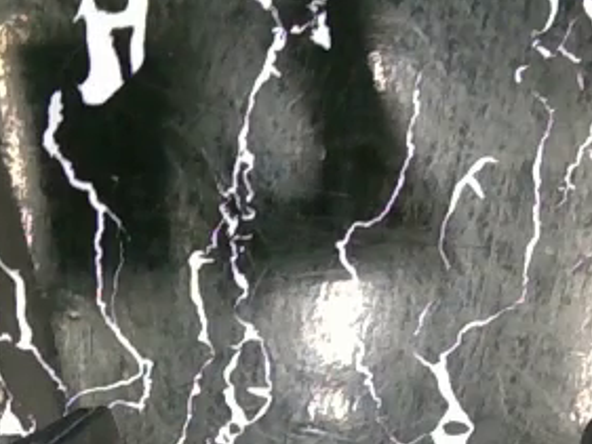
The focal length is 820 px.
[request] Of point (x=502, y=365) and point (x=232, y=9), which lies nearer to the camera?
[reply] Looks like point (x=232, y=9).
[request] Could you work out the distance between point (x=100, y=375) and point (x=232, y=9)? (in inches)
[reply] I'd say 3.4 in.
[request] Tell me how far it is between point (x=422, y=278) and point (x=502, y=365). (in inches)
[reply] Around 1.3 in.
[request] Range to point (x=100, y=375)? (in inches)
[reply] I'd estimate 7.5 in.
